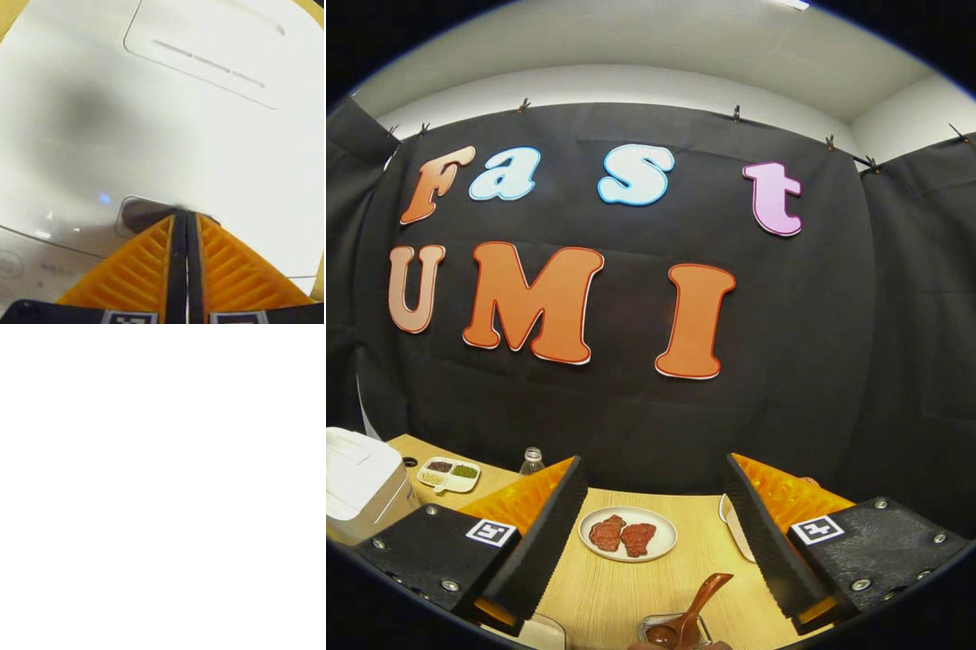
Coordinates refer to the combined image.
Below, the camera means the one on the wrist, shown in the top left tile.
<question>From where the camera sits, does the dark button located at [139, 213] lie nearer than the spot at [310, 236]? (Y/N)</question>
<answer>Y</answer>
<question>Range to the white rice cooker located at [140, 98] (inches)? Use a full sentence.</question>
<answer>Looking through the camera, the white rice cooker located at [140, 98] is about 6.7 in away.</answer>
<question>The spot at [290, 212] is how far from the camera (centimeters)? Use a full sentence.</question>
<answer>In this image, the depth of the spot at [290, 212] is roughly 18.4 cm.</answer>
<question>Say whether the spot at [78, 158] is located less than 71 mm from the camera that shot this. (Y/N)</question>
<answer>N</answer>
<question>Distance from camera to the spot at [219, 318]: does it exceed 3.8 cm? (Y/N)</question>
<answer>Y</answer>
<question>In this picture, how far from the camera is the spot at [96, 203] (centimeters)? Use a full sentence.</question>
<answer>The depth of the spot at [96, 203] is 15.2 cm.</answer>
